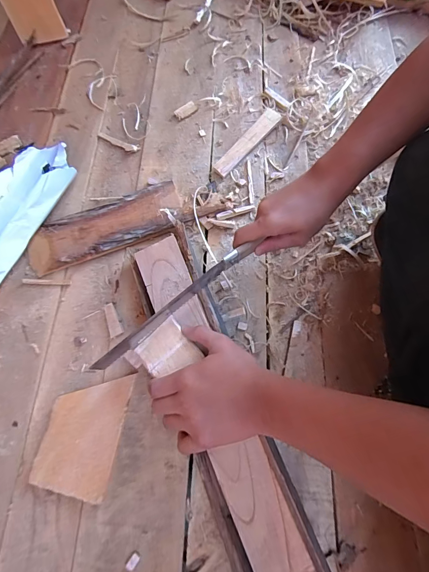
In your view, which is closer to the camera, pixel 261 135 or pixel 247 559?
pixel 247 559

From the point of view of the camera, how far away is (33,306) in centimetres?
50.4

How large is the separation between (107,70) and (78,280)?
42.1 cm

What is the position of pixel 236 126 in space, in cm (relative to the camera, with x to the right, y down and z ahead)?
(4.0, -28.8, 54.8)

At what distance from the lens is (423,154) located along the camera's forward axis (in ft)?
1.052

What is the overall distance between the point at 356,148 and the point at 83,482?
0.494 meters

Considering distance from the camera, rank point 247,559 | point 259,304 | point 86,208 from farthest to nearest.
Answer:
point 86,208 → point 259,304 → point 247,559

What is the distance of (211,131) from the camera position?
0.549 m

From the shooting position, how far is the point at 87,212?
52.0 cm

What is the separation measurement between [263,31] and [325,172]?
454 millimetres

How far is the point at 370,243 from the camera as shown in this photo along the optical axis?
48.2cm

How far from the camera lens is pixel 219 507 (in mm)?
407

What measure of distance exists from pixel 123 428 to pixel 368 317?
13.83 inches

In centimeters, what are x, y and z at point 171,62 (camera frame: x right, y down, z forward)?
(-8.8, -45.1, 59.3)

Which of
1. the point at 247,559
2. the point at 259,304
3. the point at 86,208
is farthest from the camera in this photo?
the point at 86,208

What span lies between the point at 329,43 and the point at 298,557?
2.518 feet

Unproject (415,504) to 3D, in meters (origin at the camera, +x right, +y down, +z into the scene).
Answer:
(0.123, 0.128, 0.230)

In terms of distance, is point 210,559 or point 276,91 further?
point 276,91

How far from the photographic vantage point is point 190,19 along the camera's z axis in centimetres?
60.4

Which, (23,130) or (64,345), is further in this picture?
(23,130)

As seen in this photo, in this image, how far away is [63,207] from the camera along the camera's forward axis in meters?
0.535

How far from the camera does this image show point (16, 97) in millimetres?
598

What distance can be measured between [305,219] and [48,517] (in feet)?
1.514
